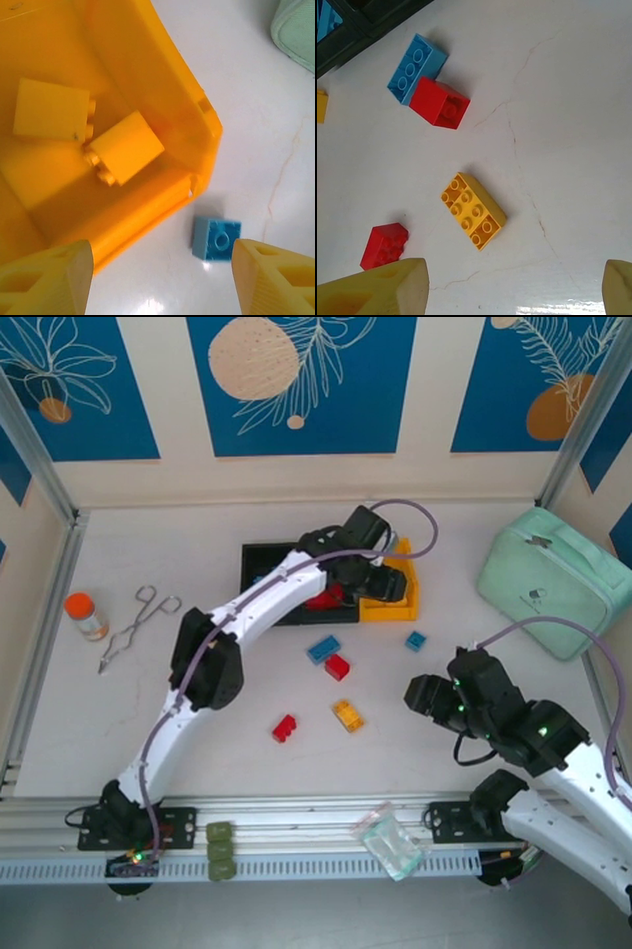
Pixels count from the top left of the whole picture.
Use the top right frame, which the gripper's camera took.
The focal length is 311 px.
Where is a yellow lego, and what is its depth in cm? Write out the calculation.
Pixel: (472, 209)
Opposite edges: (451, 181), (494, 236)
Size in pixels = √((494 - 451)² + (236 - 181)²) = 70 px
Actual size ≈ 6.1 cm
Distance = focal length × actual size / size in pixels = 311 × 6.1 / 70 = 27.1 cm
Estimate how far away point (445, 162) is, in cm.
30.3
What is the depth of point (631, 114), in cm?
21.6
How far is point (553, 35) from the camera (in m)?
0.25
